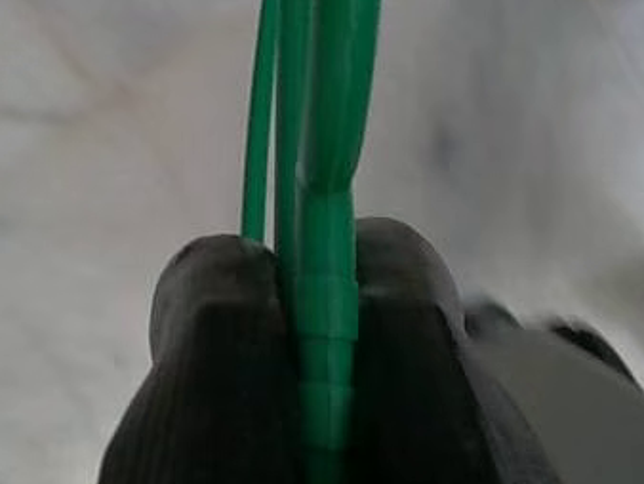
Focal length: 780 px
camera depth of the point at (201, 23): 620mm.
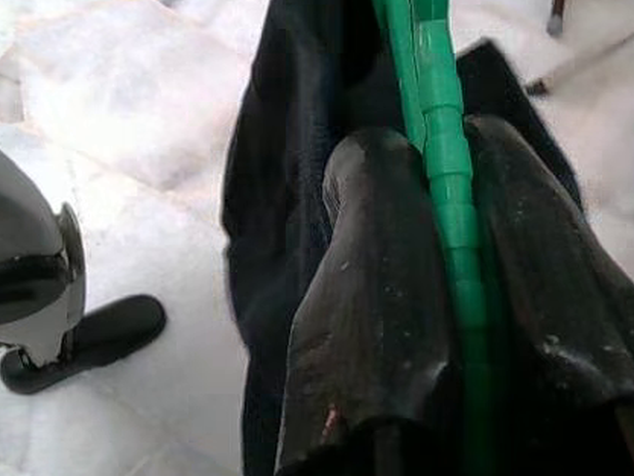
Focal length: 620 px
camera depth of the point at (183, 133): 893mm.
